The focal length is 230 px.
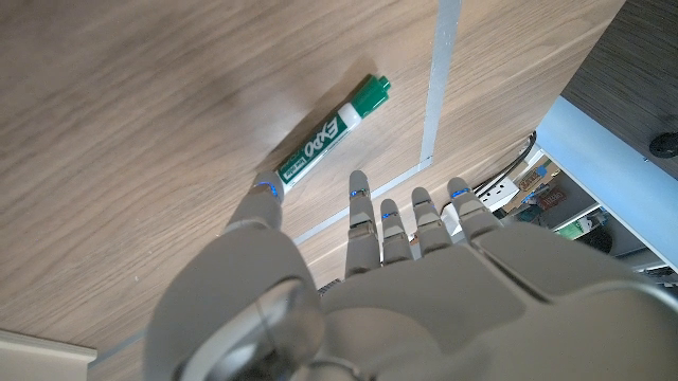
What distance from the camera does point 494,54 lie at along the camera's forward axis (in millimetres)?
208

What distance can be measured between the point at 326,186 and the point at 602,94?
1.461m

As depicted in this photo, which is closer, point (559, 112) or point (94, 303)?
point (94, 303)

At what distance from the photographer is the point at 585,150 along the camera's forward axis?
114.1 centimetres

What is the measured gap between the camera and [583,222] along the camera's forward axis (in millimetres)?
1333

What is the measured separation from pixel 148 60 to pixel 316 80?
0.280 feet

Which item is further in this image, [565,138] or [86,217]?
[565,138]

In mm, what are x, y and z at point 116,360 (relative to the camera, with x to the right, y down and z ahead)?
(-323, 210, 339)

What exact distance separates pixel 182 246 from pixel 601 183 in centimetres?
164.7

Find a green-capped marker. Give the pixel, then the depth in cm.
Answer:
(329,134), 17.2 cm

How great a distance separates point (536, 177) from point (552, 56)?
1467 millimetres

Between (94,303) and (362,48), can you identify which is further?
(94,303)

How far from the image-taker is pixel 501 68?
0.226 meters

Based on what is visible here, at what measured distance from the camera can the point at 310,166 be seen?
0.599 ft

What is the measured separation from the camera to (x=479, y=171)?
16.83 inches

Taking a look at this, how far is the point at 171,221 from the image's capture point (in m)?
0.187

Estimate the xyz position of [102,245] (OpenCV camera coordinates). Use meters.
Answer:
(-0.176, 0.029, 0.174)

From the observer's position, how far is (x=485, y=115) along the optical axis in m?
0.282
